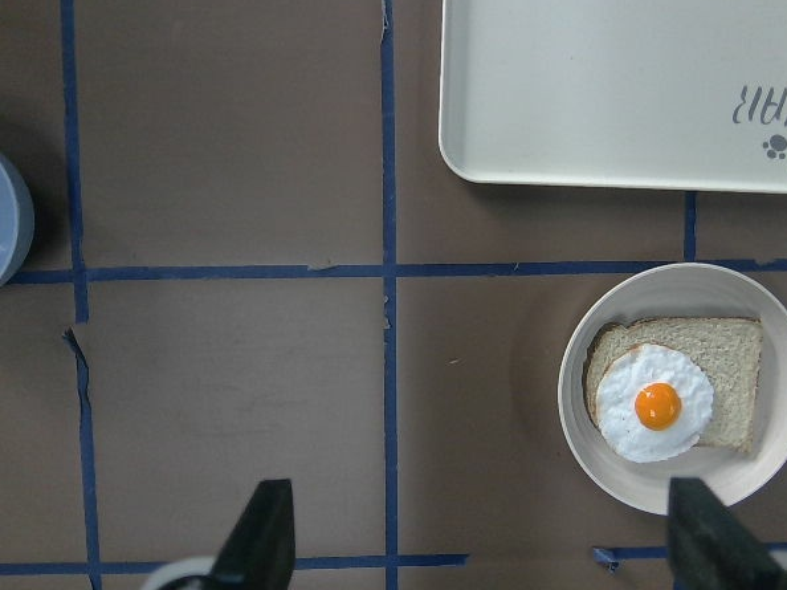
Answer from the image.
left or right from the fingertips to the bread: Right.
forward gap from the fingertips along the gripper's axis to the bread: 32 cm.
